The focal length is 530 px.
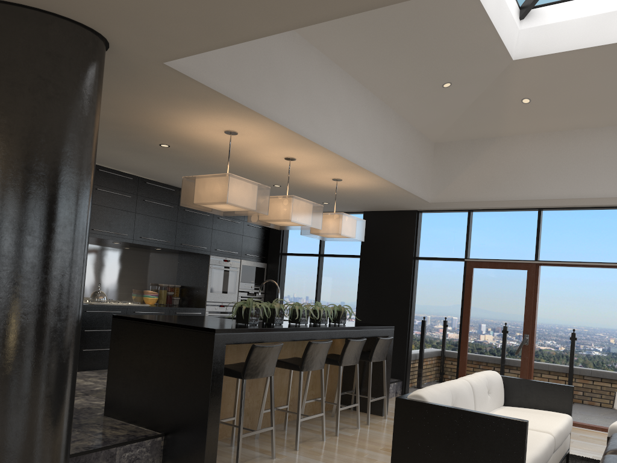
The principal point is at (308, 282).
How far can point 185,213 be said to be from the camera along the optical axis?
25.1ft

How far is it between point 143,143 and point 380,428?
3.83 metres

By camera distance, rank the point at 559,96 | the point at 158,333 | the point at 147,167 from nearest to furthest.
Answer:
the point at 158,333
the point at 559,96
the point at 147,167

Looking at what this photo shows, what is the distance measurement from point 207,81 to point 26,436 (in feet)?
8.11

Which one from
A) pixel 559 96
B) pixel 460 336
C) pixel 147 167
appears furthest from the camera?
pixel 460 336

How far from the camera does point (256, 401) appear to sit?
5.20 metres

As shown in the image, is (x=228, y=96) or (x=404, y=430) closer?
(x=404, y=430)

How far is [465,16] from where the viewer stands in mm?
4626

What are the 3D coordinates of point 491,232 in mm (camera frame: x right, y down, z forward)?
(2530, -690, 7334)

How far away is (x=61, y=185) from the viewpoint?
286cm

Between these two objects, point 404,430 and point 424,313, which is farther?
point 424,313

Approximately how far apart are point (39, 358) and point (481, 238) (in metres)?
6.07

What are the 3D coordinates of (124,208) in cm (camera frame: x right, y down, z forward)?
(-235, -95, 679)

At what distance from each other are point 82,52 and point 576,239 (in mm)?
6063

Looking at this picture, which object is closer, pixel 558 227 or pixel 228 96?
pixel 228 96

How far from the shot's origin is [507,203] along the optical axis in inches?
269

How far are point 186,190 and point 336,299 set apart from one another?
14.6 feet

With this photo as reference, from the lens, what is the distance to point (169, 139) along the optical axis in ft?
16.7

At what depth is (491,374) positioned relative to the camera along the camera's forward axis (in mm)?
4775

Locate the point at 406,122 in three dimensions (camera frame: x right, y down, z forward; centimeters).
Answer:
(118, -194, 642)

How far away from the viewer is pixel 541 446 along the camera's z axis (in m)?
3.45

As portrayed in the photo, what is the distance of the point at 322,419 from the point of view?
5.02 metres

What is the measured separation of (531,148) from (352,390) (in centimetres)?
369
